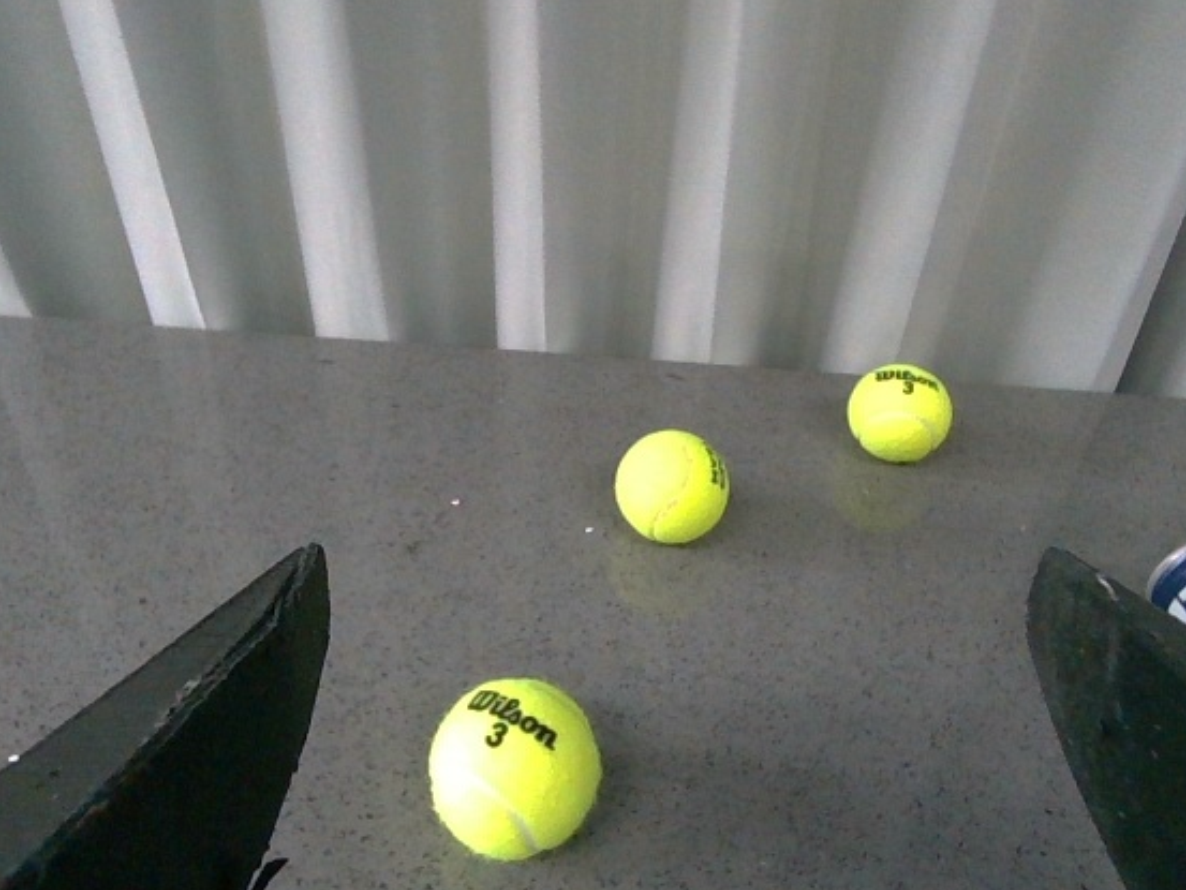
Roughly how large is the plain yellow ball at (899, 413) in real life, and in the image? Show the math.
Real span ≈ 6.9 cm
Endpoints: (854, 436), (946, 390)
Span in the image = √((946 − 854)² + (436 − 390)²) = 103 px
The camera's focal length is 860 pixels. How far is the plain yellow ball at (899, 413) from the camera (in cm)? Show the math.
Depth = focal length × real span / span in the image = 860 × 6.9 / 103 = 57.6 cm
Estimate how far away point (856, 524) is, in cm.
54.7
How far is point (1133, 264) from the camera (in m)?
0.647
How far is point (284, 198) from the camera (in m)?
0.687
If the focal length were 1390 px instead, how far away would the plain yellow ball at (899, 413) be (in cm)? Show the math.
Depth = focal length × real span / span in the image = 1390 × 6.9 / 103 = 93.1 cm
